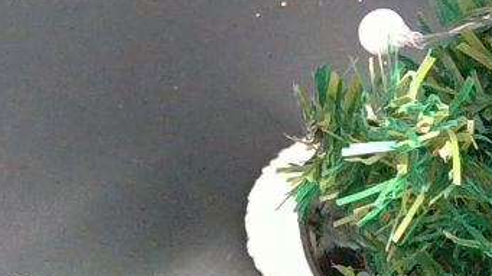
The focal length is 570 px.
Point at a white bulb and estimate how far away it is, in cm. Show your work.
Location: (383, 31)
Endpoints: (366, 50), (400, 17)
Apparent size = sqrt((400 - 366)**2 + (50 - 17)**2) = 47 px
Real size ~ 1.6 cm
Distance = focal length * real size / apparent size = 570 * 1.6 / 47 = 19.4 cm
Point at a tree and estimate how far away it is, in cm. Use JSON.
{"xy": [485, 182], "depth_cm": 11.9}
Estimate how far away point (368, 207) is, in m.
0.126
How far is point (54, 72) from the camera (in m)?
0.288
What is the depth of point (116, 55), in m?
0.302
